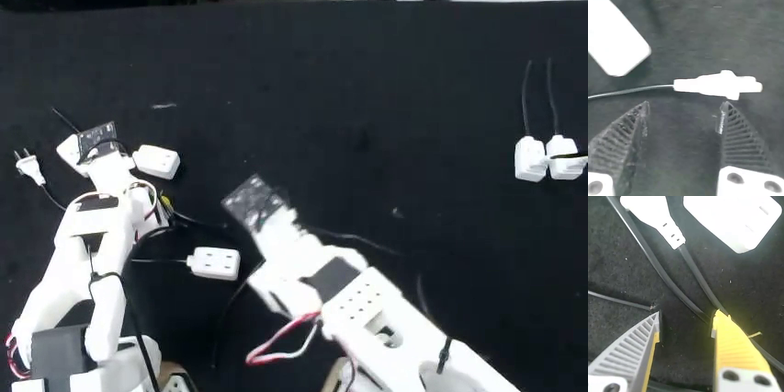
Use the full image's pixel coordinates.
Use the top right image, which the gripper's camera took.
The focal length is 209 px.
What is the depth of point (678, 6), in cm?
15.0
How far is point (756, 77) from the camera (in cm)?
15.2
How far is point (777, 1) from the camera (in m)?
0.150
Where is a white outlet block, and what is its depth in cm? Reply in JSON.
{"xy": [607, 34], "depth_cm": 13.4}
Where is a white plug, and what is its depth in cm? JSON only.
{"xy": [717, 85], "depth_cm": 13.9}
